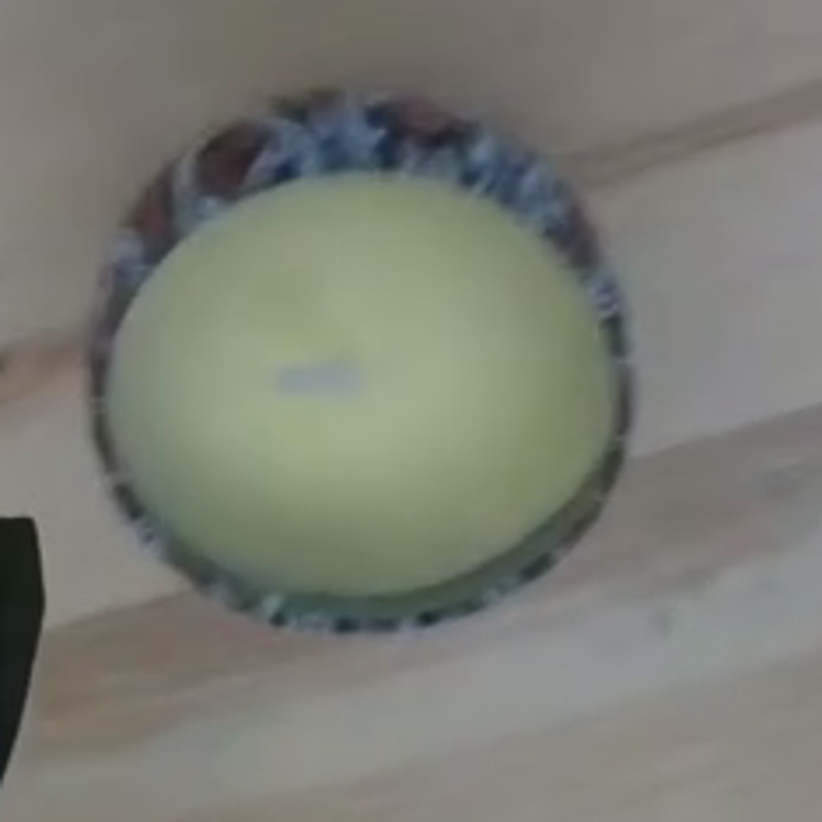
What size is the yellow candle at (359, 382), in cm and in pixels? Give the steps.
Real span ≈ 5.5 cm
Opposite edges: (142, 491), (571, 277)
Span in the image = √((571 - 142)² + (491 - 277)²) = 479 px
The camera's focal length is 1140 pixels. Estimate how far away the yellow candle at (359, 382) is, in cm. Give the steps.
Distance from the camera = focal length × real span / span in the image = 1140 × 5.5 / 479 = 13.1 cm
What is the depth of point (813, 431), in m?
0.17
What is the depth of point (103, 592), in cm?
18.0
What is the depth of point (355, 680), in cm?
18.8
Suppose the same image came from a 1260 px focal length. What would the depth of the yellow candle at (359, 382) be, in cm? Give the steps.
Distance from the camera = focal length × real span / span in the image = 1260 × 5.5 / 479 = 14.5 cm
